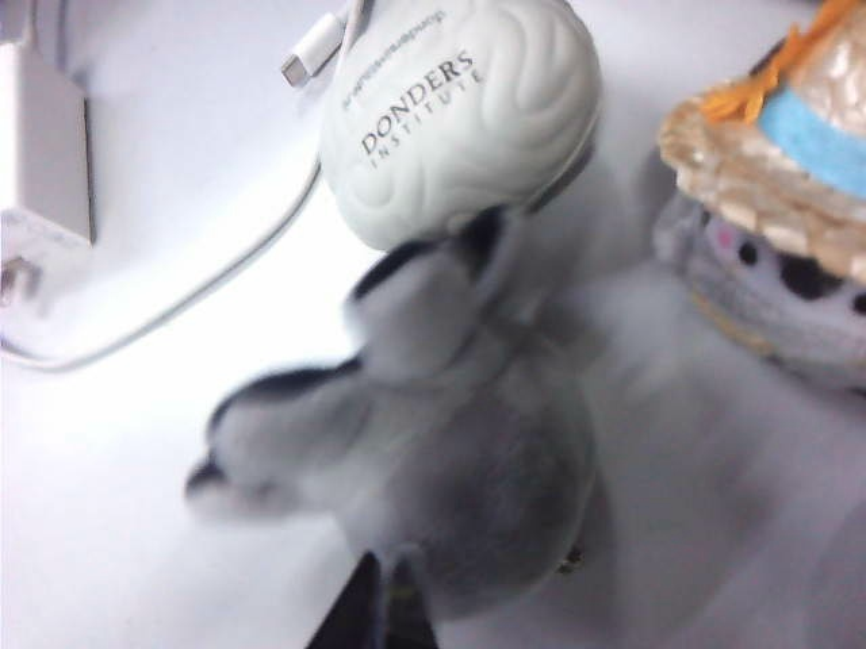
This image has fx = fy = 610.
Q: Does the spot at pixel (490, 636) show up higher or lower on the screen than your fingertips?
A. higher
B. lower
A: B
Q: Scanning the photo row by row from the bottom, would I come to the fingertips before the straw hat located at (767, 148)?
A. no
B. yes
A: B
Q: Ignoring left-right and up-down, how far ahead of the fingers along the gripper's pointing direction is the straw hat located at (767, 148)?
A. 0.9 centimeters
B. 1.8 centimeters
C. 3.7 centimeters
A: C
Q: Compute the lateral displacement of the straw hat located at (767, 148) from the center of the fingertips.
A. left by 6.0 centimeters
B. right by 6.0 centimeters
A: B
